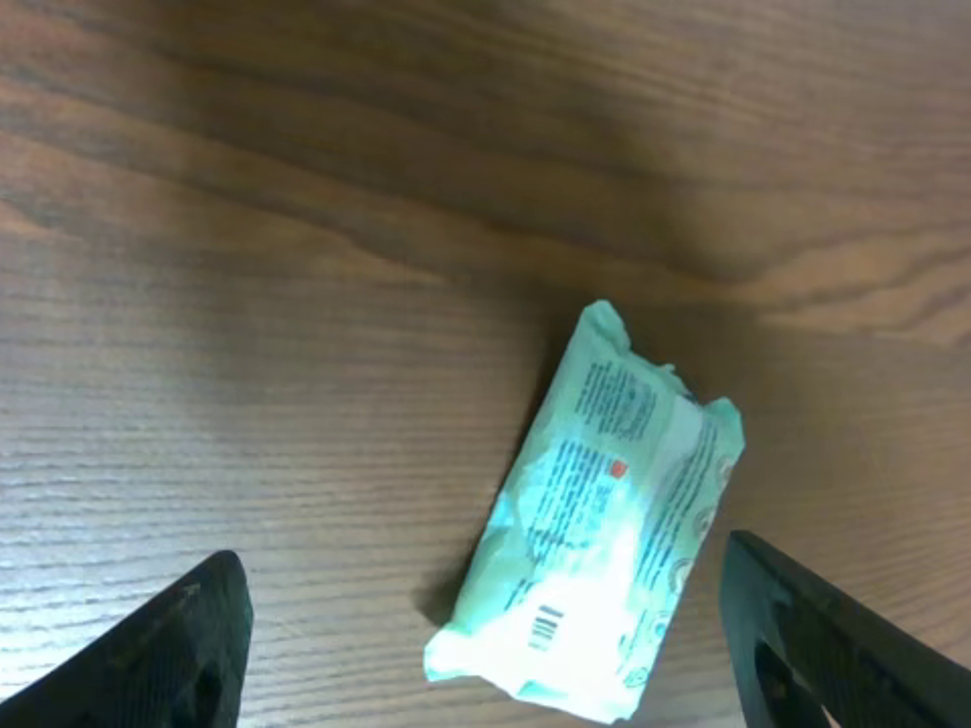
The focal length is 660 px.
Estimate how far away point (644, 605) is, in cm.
20.6
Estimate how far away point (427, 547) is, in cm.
20.9
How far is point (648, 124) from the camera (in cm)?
24.4
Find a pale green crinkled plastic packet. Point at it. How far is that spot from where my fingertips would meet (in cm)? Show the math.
Where the fingertips would meet: at (463, 601), depth ≈ 9.5 cm
Pale green crinkled plastic packet: at (618, 478), depth ≈ 20.4 cm
Forward = object depth − fingertip depth = 20.4 − 9.5 = 10.9 cm
Right of the fingertips ≈ 4.8 cm
Down from the fingertips ≈ 0.2 cm
Total distance = √(forward² + right² + down²) = √(10.9² + 4.8² + 0.2²) = 11.9 cm
